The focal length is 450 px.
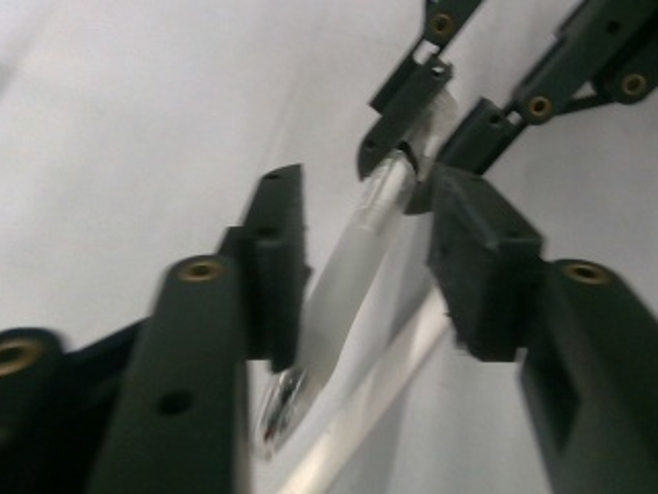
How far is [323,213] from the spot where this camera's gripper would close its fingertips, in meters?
0.094

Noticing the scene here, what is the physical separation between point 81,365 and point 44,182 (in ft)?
0.586

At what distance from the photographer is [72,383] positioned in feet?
0.208

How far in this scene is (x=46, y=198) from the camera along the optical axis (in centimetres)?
20.7

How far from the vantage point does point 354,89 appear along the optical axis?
22.3 cm

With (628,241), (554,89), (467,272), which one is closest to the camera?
(467,272)

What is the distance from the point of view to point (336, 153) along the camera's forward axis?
0.211m

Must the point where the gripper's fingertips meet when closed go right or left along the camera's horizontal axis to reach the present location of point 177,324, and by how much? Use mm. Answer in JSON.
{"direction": "left", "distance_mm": 30}

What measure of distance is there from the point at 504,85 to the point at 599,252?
0.308ft

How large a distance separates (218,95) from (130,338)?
17.6 cm

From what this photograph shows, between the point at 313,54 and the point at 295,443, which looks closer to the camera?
the point at 295,443

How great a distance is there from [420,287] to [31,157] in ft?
0.629

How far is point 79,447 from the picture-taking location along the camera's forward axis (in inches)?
2.45

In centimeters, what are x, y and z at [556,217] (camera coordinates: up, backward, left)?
(1.3, -19.7, -10.2)

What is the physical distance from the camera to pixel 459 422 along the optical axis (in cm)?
16.9

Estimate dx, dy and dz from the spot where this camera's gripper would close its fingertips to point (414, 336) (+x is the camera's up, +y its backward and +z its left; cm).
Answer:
(-3.9, -6.3, -2.6)

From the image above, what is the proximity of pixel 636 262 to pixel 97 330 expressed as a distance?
23.0 cm

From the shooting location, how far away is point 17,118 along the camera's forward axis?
22.3 cm

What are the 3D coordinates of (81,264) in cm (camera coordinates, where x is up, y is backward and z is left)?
(-0.8, -19.6, 10.8)

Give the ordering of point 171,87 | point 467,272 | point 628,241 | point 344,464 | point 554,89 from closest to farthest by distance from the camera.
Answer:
point 467,272
point 554,89
point 344,464
point 628,241
point 171,87

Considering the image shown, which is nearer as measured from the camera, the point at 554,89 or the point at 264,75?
the point at 554,89

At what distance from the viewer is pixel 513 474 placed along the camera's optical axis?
162mm

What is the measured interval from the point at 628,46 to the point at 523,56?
0.432ft

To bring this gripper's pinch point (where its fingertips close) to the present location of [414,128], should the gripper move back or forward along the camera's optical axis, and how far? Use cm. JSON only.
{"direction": "forward", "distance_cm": 2.6}

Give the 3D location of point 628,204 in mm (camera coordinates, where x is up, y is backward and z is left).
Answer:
(19, -198, -136)

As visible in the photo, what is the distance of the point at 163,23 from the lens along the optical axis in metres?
0.241

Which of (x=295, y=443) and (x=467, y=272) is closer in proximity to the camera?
(x=467, y=272)
